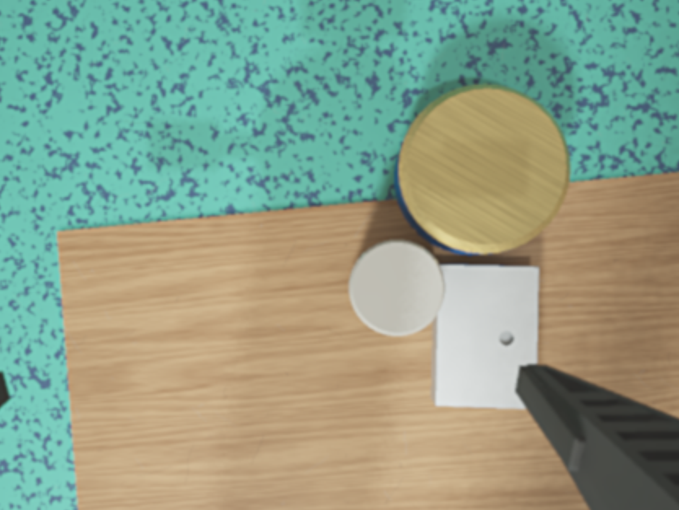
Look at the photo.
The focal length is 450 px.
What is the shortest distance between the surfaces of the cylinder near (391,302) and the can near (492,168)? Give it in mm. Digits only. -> 8
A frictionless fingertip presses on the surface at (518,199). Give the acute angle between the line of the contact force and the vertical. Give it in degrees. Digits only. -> 0
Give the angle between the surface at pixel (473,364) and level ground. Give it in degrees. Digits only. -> 0
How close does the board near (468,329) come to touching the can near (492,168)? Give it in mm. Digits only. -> 6
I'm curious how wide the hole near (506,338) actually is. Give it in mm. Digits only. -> 8
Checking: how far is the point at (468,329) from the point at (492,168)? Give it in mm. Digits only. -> 85
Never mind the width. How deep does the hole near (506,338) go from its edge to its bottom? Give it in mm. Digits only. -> 5
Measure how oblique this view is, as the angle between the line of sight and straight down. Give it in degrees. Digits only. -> 2
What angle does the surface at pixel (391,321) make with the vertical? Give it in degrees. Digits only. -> 90
